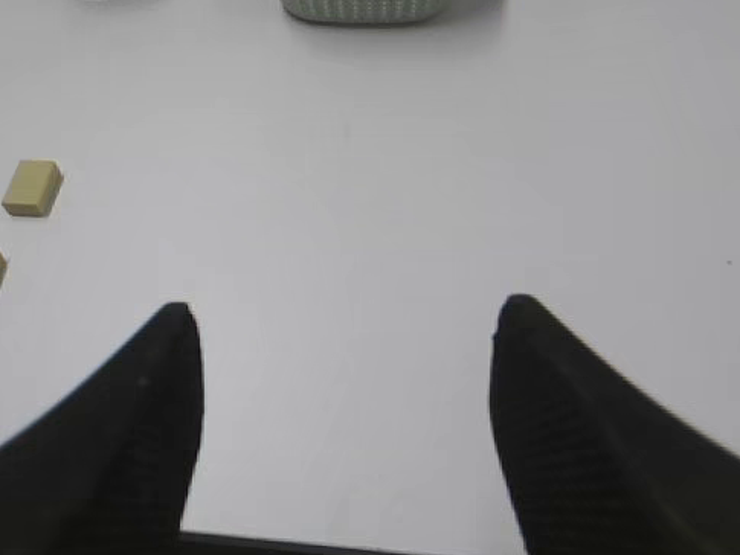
1. distance gripper fingertips→the erasers? Give it in m.
0.352 m
